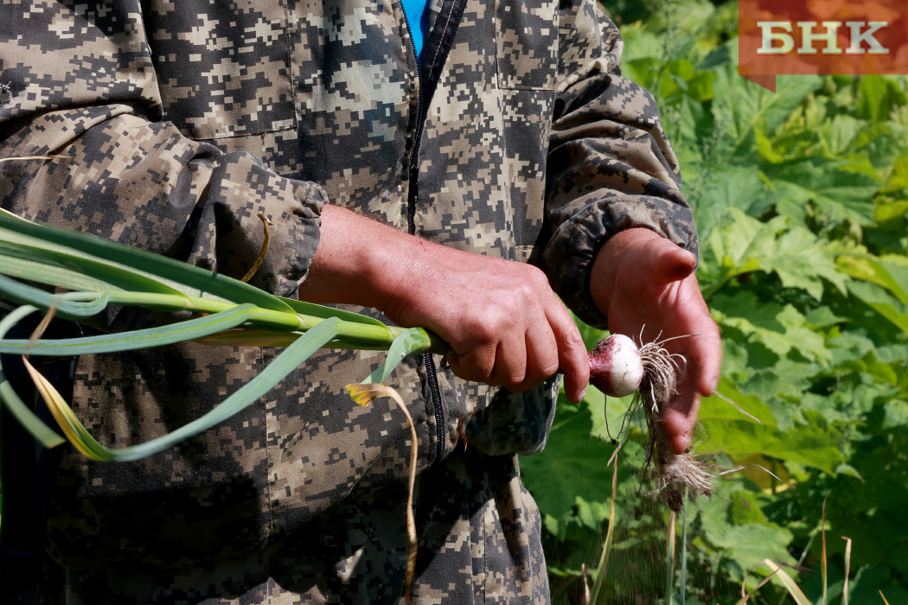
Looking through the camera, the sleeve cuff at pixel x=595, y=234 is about 87 centimeters away.
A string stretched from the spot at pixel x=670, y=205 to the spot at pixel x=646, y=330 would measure 9 centimeters.
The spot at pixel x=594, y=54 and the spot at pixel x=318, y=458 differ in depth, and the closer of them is the spot at pixel x=318, y=458.
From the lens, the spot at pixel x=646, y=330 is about 86 centimeters away.
